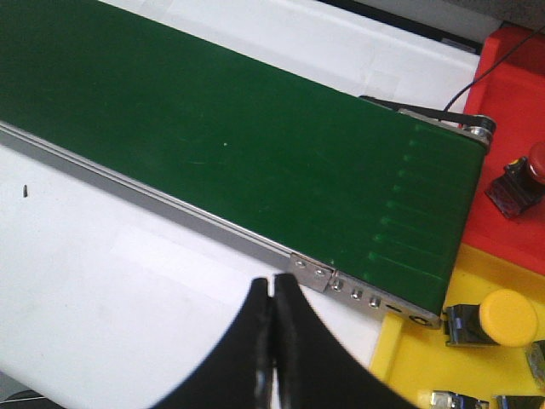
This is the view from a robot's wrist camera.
Of the yellow tray seen at (413, 360) and the red tray seen at (509, 95), the one with less distance to the fingertips is the yellow tray.
Moving straight along its axis, the tool tip reaches the level of the yellow button seen at (507, 317) after 13.0 cm.
Relative to the end effector, the yellow button seen at (507, 317) falls on the right.
